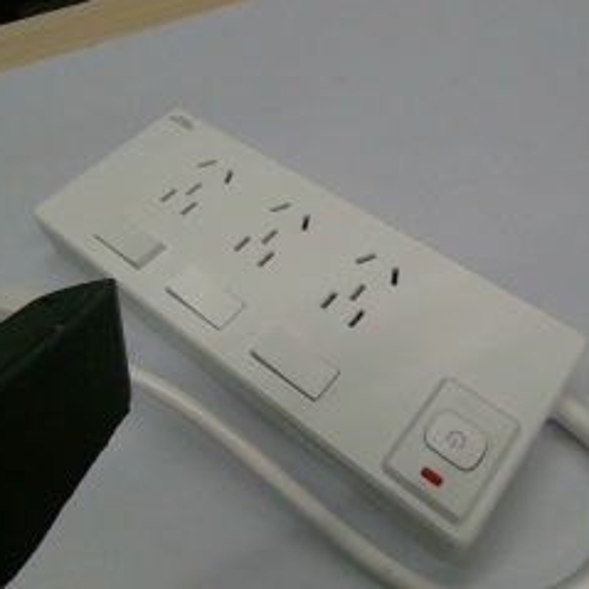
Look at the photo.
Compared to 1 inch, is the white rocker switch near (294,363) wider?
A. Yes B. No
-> B.
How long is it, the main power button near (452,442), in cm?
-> 1.9 centimetres.
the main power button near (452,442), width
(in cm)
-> 1.3 centimetres.
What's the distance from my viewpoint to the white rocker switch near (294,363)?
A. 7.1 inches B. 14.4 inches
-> A.
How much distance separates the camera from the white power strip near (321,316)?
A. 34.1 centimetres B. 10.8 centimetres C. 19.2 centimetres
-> C.
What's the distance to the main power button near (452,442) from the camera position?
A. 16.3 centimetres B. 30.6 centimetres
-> A.
